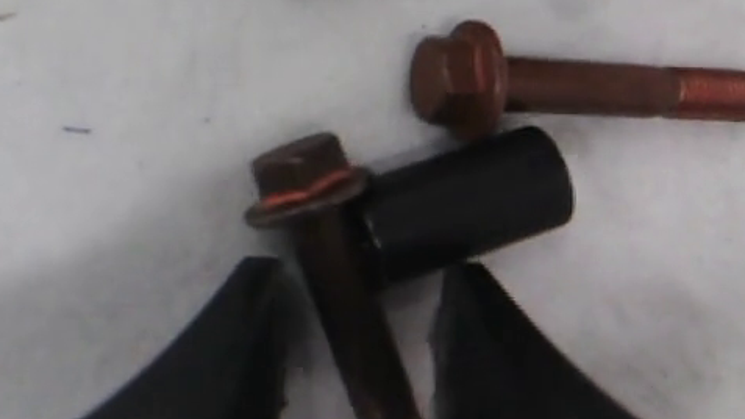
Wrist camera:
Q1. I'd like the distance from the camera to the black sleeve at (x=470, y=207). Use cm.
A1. Depth: 11.9 cm.

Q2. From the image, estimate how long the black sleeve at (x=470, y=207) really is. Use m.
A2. Approximately 0.035 m.

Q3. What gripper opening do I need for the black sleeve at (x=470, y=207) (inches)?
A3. Roughly 0.7 in.

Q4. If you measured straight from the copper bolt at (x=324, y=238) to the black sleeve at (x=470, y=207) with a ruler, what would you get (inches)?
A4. About 0.9 in apart.

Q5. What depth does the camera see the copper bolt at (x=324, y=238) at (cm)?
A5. Somewhere near 11.4 cm.

